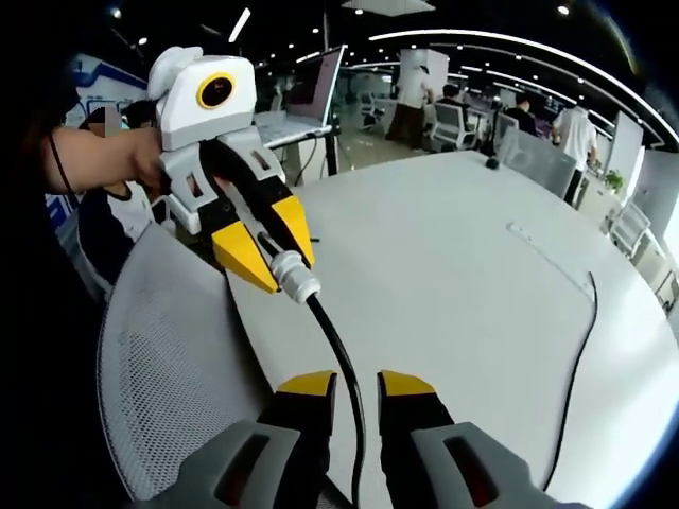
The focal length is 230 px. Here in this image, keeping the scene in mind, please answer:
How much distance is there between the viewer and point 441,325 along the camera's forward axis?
0.280m

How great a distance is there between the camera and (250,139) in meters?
0.151

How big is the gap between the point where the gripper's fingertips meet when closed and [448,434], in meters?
0.083

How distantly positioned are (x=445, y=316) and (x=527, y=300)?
175 mm

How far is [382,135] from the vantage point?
3632 mm

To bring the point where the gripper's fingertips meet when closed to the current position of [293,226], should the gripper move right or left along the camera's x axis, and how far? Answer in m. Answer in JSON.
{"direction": "left", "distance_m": 0.038}

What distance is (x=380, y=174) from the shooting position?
0.634 metres

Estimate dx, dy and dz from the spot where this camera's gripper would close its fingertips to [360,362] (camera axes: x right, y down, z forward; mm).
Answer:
(10, 56, 124)

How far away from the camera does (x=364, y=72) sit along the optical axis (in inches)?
139.68

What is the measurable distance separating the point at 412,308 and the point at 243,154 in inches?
10.80

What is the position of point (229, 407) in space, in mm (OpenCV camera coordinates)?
(-131, 160, 186)

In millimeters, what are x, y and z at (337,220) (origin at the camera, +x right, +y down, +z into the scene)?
(-21, -89, 458)

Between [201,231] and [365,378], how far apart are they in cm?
22.1

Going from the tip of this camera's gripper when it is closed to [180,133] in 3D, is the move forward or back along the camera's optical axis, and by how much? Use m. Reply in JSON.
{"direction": "back", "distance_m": 0.022}

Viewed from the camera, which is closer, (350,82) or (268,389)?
(268,389)

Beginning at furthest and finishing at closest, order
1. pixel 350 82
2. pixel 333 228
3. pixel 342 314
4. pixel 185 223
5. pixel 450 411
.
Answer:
1. pixel 350 82
2. pixel 333 228
3. pixel 342 314
4. pixel 450 411
5. pixel 185 223

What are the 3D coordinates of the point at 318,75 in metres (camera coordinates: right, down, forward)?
(-0.081, -0.517, 0.458)

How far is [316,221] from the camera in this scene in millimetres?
457

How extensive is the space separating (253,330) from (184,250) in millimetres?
168

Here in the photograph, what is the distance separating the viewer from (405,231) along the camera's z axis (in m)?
0.427

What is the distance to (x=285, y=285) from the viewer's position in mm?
118

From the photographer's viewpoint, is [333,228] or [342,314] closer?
[342,314]

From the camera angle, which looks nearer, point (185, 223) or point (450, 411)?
point (185, 223)

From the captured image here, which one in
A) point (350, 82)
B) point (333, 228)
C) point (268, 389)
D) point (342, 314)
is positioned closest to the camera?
point (268, 389)

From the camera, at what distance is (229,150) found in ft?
0.456

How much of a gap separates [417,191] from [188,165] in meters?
0.541

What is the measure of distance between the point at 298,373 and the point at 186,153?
25.0cm
